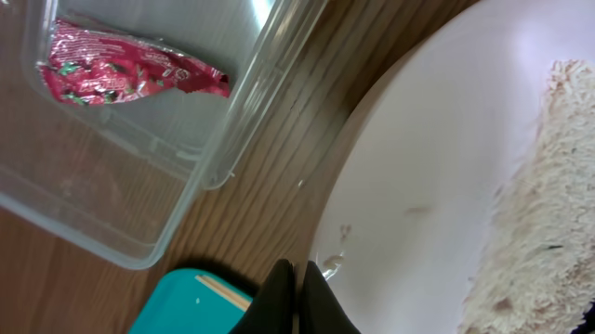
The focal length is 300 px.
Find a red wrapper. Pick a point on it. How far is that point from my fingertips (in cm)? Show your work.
Where the fingertips would meet: pixel (294, 276), depth ≈ 9.5 cm
Red wrapper: pixel (108, 68), depth ≈ 21.3 cm
Ahead = object depth - fingertip depth = 21.3 - 9.5 = 11.8 cm
Right of the fingertips ≈ -13.3 cm
Down from the fingertips ≈ -10.4 cm
Total distance = sqrt(ahead^2 + right^2 + down^2) = sqrt(11.8^2 + (-13.3)^2 + (-10.4)^2) = 20.6 cm
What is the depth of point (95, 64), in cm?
21.2
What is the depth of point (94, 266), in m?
0.34
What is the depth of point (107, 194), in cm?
29.3
